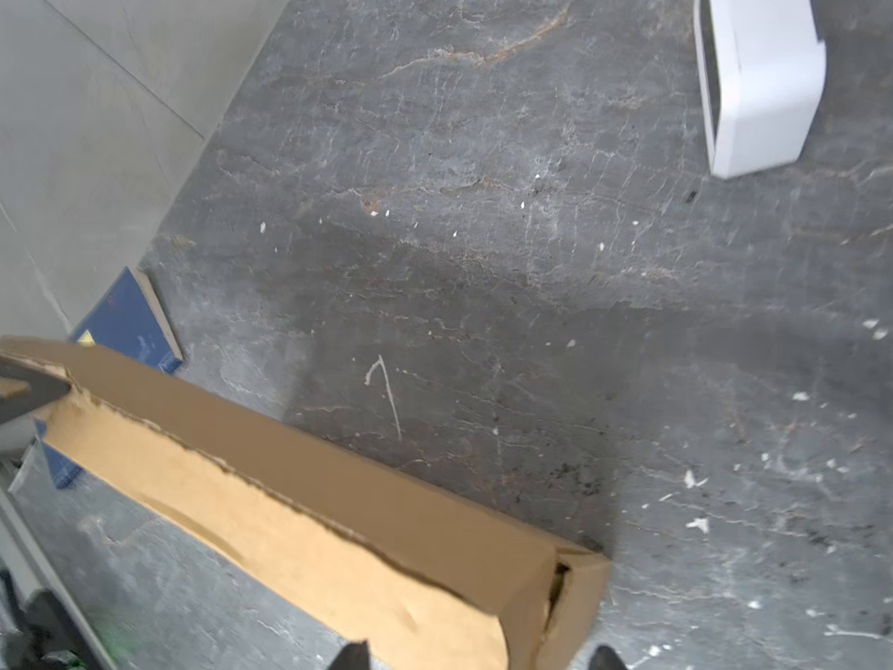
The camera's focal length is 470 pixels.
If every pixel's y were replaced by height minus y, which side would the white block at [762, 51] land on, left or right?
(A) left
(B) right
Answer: B
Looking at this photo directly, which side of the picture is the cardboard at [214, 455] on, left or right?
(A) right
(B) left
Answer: B
